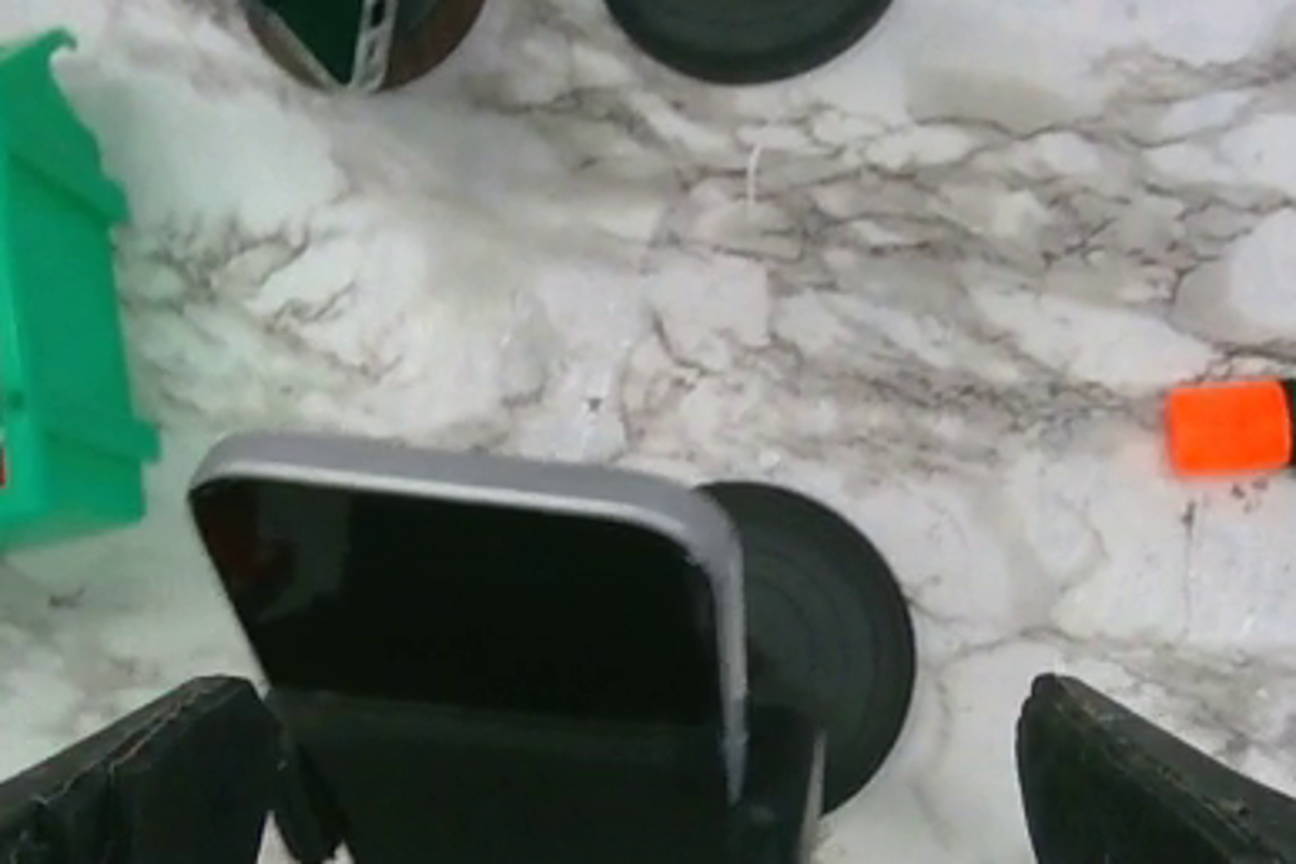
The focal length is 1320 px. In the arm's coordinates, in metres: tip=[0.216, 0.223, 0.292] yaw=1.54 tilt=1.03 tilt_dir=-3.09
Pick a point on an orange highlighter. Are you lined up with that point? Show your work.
Orange highlighter: pixel (1254, 426)
Spot straight below the gripper: (667, 714)
Error right in the image ≈ 0.140 m
Error up in the image ≈ 0.088 m
Image right, in the arm's axes = (cos(yaw), sin(yaw)) = (cos(1.54), sin(1.54)) = (0.031, 1.000)
Image up, in the arm's axes = (-sin(yaw), cos(yaw)) = (-1.000, 0.031)
Move = error right × image right + error up × image up = 0.140 × (0.031, 1.000) + 0.088 × (-1.000, 0.031) = (-0.084, 0.143) m
Goal = tip + move = (0.216, 0.223) + (-0.084, 0.143) = (0.132, 0.366) m
Distance to move = √((-0.084)² + 0.143²) = 0.166 m
Lined up (within 0.02 m)? 0.166 ≥ 0.02, so no
